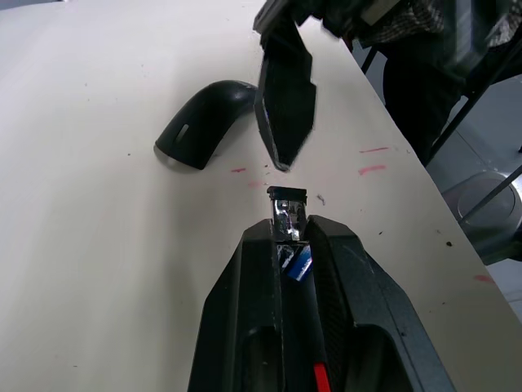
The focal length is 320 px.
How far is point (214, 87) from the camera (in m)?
0.275
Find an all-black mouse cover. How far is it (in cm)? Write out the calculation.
Location: (204, 123)
Edges: (187, 102), (225, 133)
Size in pixels = sqrt((225 - 187)^2 + (133 - 102)^2) = 49 px
True size: about 4.2 cm
Depth = focal length * true size / size in pixels = 320 * 4.2 / 49 = 27.4 cm
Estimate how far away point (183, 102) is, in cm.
30.8
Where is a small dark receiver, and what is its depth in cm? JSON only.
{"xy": [287, 214], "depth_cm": 11.0}
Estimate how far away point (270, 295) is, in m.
0.063
